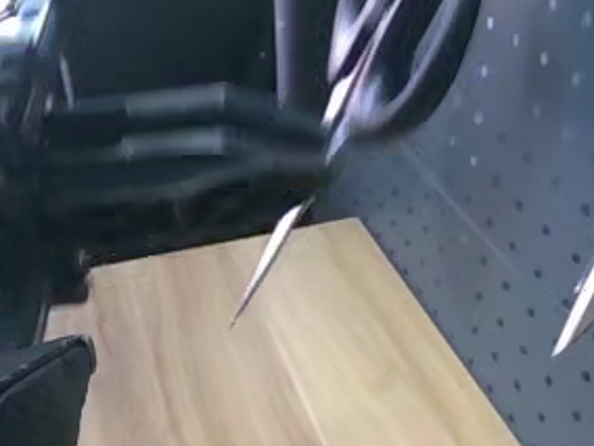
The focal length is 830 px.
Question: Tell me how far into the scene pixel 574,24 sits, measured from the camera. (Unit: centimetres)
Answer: 32 cm

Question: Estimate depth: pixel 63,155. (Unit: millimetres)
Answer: 202 mm

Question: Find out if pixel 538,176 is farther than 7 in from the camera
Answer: yes

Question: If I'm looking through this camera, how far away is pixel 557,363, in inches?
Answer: 15 in

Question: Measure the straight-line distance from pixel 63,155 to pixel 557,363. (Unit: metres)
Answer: 0.27 m

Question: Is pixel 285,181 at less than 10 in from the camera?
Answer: yes

